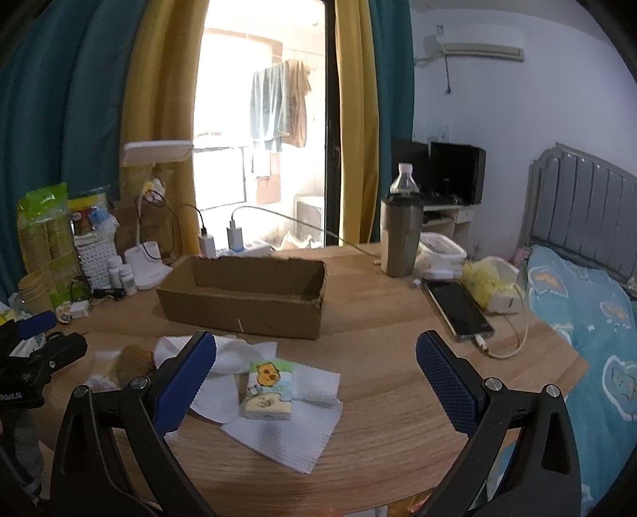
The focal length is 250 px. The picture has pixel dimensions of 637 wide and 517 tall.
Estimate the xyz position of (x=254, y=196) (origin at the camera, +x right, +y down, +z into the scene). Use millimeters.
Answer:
(-536, -566, 2089)

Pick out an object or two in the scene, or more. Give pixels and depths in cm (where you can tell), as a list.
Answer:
- yellow duck (268, 388): 21.9 cm
- cable (480, 342)

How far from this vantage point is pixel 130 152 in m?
0.278

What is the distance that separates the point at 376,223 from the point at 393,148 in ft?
2.069

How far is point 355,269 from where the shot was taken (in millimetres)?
536

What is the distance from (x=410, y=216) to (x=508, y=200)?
1.834 metres

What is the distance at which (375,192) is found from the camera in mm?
1165

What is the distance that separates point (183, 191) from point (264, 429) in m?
0.651

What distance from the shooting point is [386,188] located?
3.908 feet

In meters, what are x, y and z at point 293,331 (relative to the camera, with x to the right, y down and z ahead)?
(-0.028, 0.097, 0.324)

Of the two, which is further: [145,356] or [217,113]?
[217,113]

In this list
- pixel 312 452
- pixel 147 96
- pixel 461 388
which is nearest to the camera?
pixel 461 388

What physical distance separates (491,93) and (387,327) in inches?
88.71

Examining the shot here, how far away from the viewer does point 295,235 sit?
7.928 feet

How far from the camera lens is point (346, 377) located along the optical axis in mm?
267

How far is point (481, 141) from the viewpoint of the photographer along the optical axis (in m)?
1.523

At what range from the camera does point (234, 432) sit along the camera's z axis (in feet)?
0.625

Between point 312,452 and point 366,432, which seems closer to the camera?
point 312,452
